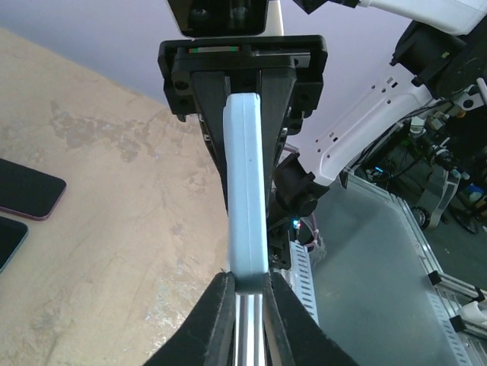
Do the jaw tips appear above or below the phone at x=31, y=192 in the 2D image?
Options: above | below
below
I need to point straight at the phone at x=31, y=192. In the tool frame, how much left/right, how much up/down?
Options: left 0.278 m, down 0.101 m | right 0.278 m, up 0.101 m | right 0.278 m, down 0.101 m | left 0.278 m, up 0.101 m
left 0.278 m, down 0.101 m
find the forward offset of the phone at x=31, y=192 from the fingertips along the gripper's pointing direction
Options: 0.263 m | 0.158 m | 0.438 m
0.263 m
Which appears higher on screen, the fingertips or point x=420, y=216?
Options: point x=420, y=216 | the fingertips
point x=420, y=216
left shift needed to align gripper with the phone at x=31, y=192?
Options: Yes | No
Yes
